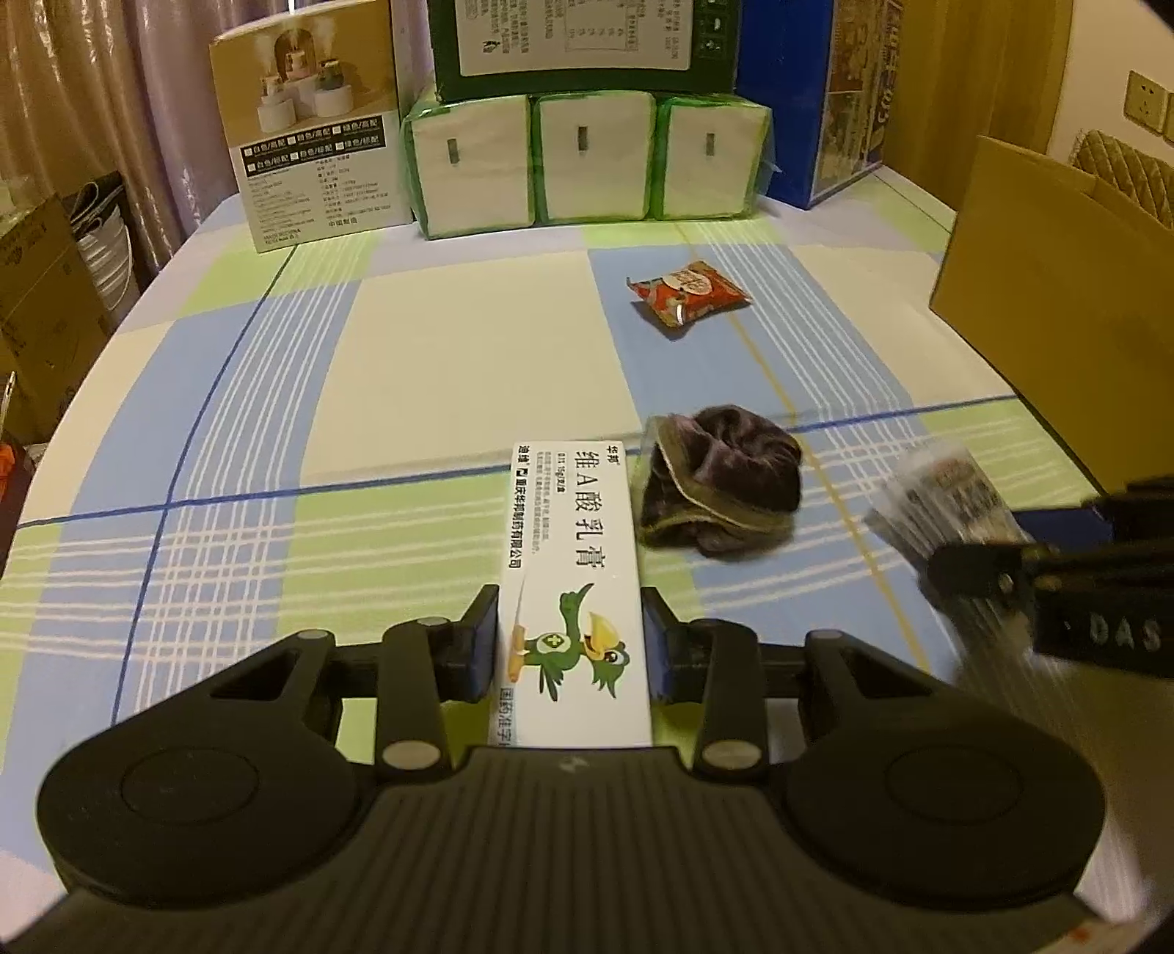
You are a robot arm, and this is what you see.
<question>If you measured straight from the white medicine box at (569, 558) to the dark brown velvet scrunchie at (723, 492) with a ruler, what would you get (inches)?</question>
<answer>2.2 inches</answer>
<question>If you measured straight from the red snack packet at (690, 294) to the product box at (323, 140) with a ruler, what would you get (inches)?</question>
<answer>10.8 inches</answer>
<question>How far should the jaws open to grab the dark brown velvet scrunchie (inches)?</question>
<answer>2.1 inches</answer>
